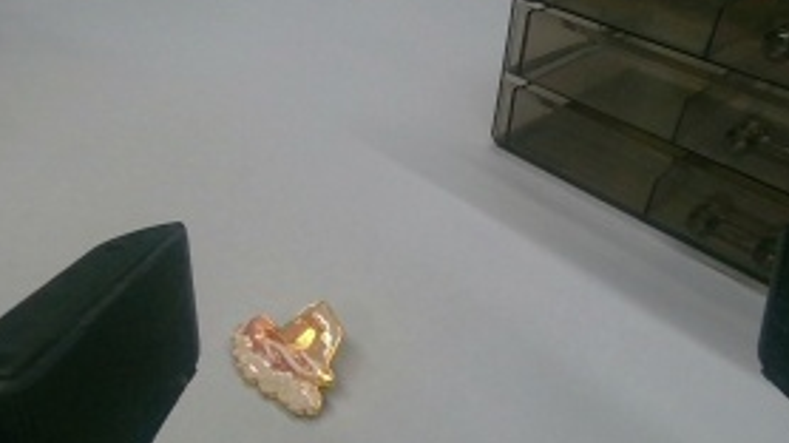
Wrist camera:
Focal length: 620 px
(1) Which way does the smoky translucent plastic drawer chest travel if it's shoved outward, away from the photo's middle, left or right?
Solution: right
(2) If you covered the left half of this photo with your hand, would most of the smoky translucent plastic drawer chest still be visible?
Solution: yes
